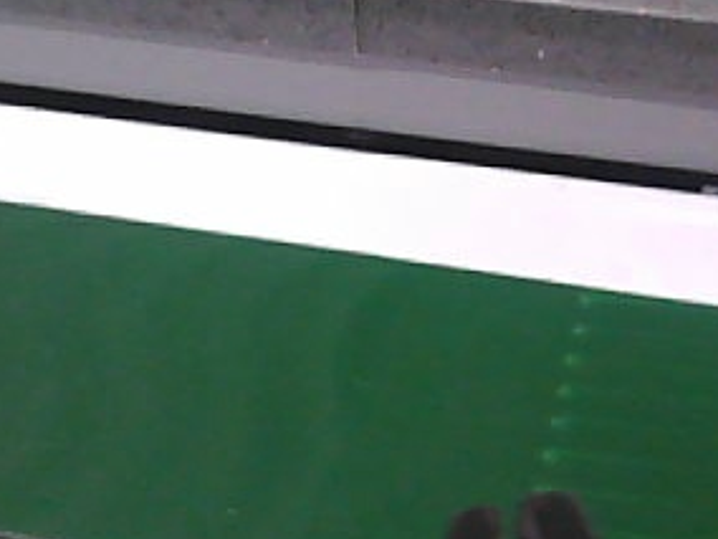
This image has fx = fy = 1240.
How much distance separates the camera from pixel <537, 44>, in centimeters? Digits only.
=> 57.5
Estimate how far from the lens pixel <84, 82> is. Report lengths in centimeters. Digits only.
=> 68.3
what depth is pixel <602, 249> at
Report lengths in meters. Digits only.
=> 0.572
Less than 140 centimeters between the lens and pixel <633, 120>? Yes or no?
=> yes
